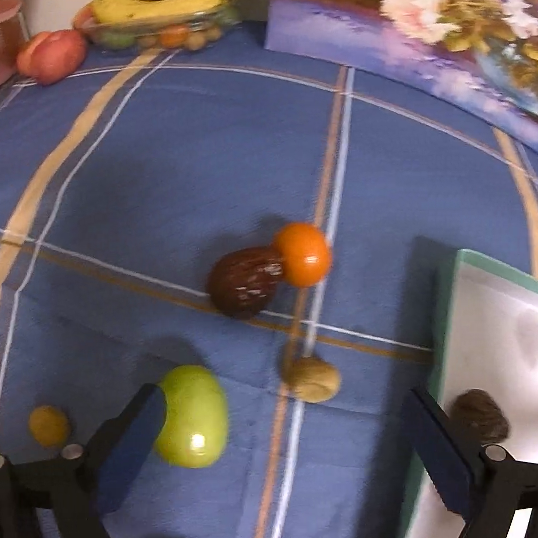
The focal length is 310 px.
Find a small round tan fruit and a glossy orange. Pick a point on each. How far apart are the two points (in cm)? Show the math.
Small round tan fruit: at (313, 379), depth ≈ 14.6 cm
Glossy orange: at (302, 245), depth ≈ 15.7 cm
Difference in the image plane ≈ 6.7 cm
Depth difference = 15.7 - 14.6 = 1.1 cm
Total distance = √(difference in the image plane² + depth difference²) = √(6.7² + 1.1²) = 6.8 cm
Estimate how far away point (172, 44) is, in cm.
24.9
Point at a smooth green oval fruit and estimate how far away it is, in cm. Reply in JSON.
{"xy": [193, 436], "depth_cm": 12.1}
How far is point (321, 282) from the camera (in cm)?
18.4
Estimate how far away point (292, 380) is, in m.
0.153
